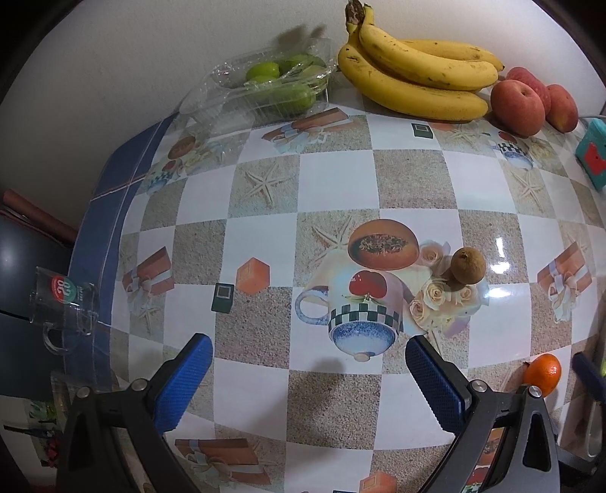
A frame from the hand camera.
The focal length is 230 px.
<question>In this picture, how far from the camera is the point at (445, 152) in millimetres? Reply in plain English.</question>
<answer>It's 169 mm away.</answer>
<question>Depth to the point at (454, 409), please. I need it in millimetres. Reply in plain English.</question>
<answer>57 mm from the camera.</answer>
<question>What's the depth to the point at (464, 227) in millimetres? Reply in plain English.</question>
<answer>Approximately 152 mm.</answer>
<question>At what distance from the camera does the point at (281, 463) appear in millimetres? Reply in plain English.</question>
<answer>137 mm from the camera.</answer>
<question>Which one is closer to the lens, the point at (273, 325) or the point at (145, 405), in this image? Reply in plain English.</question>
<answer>That's the point at (145, 405).</answer>
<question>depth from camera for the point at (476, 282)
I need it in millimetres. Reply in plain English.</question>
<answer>129 mm.</answer>
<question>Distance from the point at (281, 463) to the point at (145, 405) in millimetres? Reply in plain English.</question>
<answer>145 mm or so.</answer>
